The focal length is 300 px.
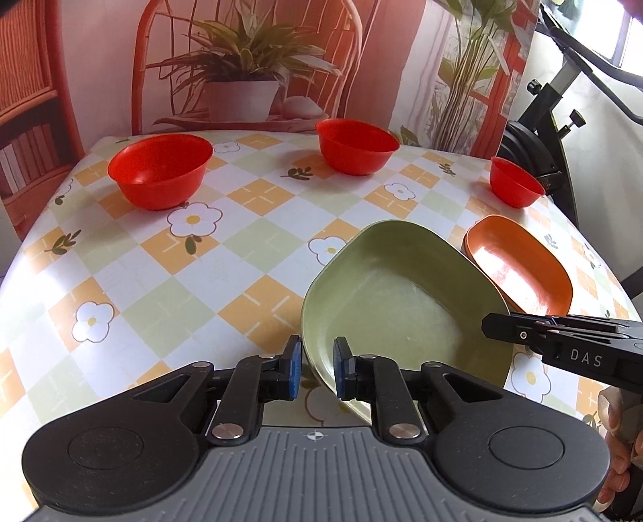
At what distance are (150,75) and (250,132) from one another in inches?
8.73

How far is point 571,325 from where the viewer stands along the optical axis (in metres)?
0.157

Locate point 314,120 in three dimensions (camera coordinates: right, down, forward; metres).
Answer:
(-0.005, -0.314, 0.575)

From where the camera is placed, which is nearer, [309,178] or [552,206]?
[309,178]

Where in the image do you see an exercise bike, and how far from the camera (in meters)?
[535,131], 0.683 meters

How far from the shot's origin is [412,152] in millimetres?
503

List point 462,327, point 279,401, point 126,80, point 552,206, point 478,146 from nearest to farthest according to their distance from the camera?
point 279,401
point 462,327
point 126,80
point 552,206
point 478,146

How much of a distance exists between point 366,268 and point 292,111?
468mm

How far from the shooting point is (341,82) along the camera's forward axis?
52.1 cm

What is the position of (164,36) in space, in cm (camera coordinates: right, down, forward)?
(-24.7, -38.1, 32.8)

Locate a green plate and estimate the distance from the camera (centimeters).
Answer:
(402,305), 20.9 centimeters

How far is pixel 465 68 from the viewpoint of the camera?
21.02 inches

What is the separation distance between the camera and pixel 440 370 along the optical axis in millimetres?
89

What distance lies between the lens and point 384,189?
1.261ft

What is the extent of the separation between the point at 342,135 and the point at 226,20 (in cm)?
29.0

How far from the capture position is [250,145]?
0.414m

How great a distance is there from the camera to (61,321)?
0.179 m

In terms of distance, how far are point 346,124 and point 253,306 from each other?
323 mm

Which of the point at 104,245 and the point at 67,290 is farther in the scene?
the point at 104,245

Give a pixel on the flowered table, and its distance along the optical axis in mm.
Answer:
(140, 281), 224 mm
